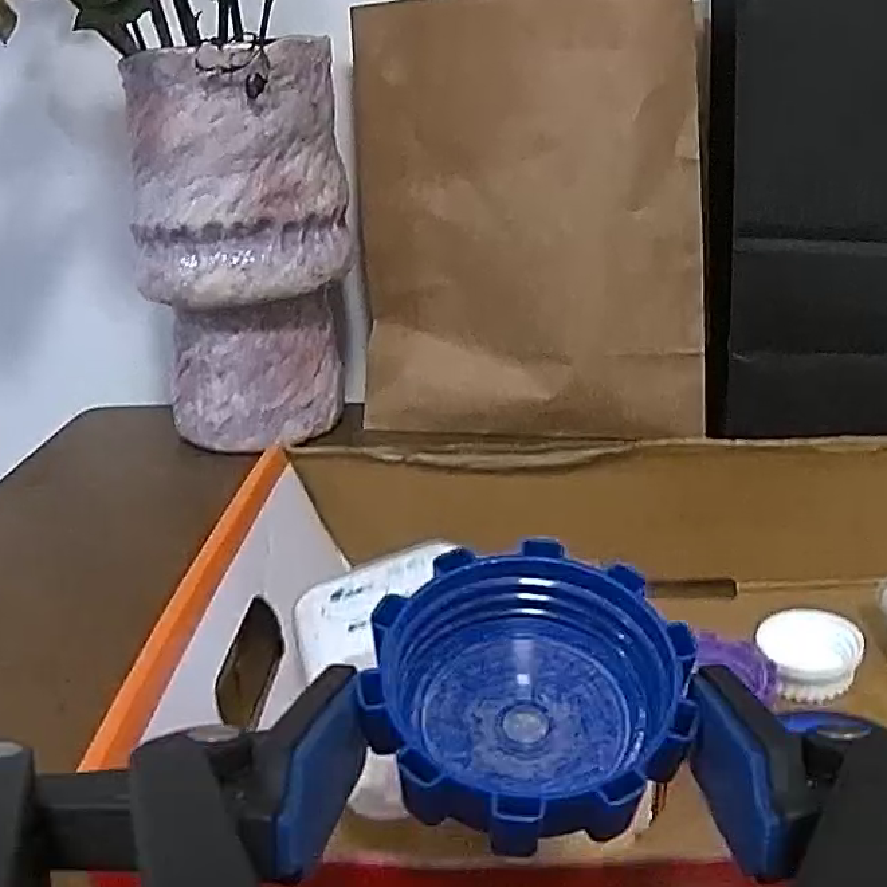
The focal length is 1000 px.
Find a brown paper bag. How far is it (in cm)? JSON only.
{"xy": [530, 216], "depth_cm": 57.8}
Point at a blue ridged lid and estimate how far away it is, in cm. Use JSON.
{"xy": [530, 707], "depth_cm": 15.6}
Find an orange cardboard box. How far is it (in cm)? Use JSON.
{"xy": [647, 486], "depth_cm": 41.8}
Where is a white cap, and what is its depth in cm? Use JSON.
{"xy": [811, 646], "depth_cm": 36.3}
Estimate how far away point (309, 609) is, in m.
0.302
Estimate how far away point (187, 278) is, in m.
0.537
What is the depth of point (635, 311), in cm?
58.4
